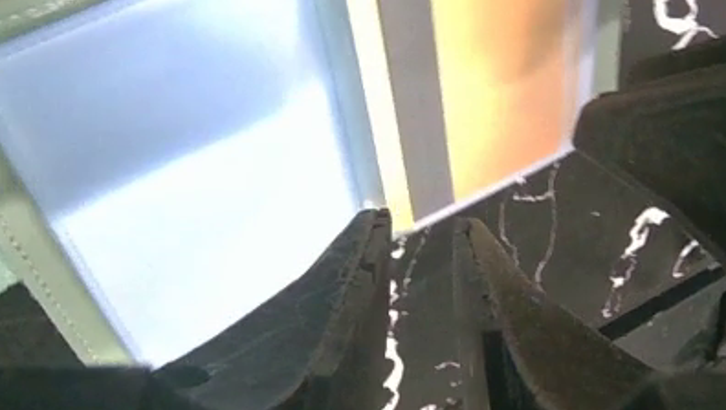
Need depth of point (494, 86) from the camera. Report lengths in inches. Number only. 7.7
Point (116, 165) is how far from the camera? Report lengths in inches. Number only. 6.5
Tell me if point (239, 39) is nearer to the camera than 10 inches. Yes.
